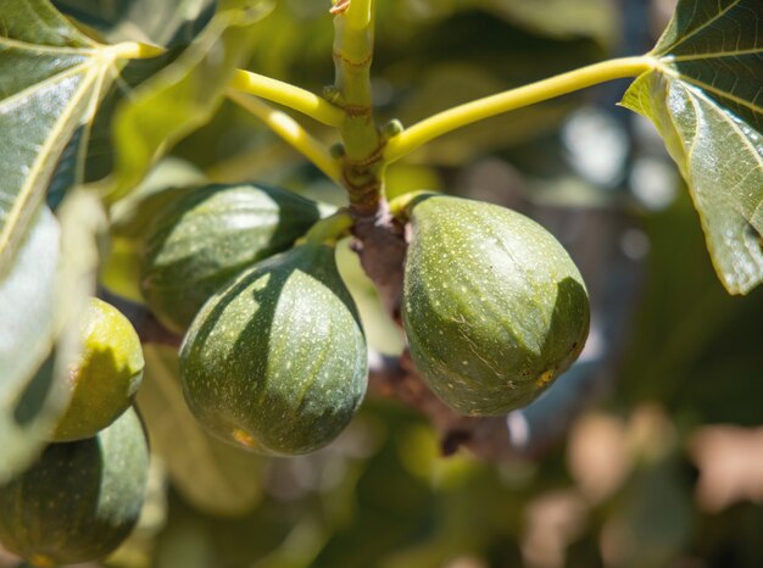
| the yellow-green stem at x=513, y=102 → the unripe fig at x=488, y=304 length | 48 mm |
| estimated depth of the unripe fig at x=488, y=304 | 318 mm |
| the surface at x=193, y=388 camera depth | 328 mm |
